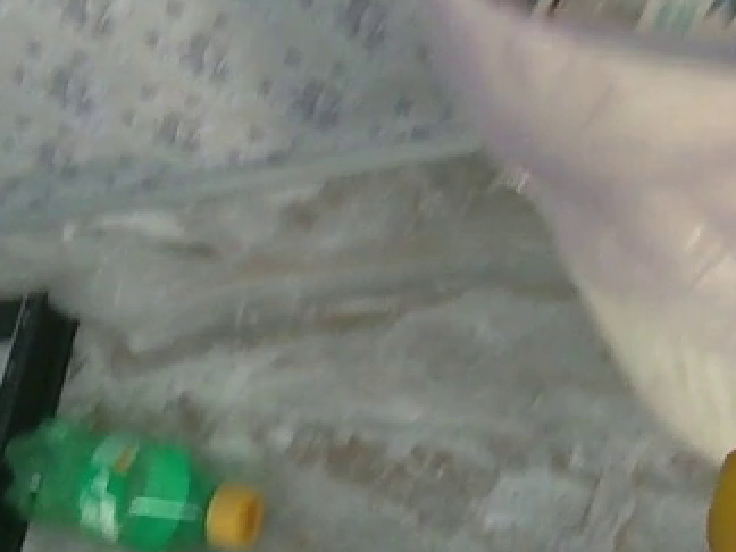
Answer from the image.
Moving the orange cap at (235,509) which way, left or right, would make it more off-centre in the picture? left
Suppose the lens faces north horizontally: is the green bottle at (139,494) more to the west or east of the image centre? west
